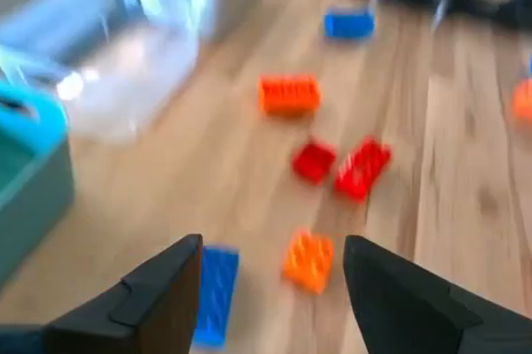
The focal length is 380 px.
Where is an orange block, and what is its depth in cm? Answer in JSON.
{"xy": [308, 261], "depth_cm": 27.8}
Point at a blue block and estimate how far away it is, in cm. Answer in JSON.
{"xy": [218, 256], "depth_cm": 27.2}
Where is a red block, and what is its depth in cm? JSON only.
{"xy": [362, 167], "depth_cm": 34.3}
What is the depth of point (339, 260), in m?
0.302
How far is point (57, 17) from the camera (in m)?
0.390
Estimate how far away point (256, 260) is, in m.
0.295
